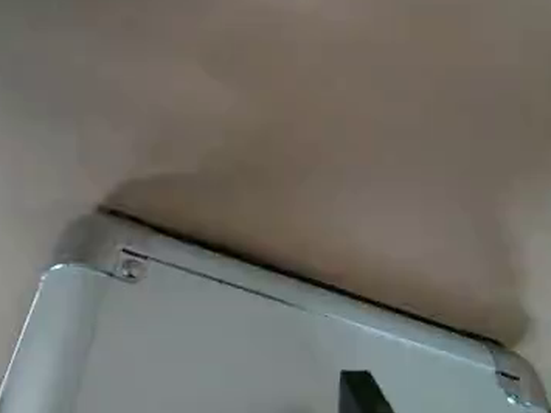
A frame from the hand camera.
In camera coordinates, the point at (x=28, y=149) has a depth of 16 cm.
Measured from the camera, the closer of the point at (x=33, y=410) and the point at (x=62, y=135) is the point at (x=33, y=410).
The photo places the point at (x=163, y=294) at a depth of 15 cm.
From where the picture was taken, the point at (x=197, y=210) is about 17 cm away.
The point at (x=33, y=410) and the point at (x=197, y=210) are 7 cm apart.
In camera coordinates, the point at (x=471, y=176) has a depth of 16 cm.
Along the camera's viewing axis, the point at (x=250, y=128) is 15 cm out.
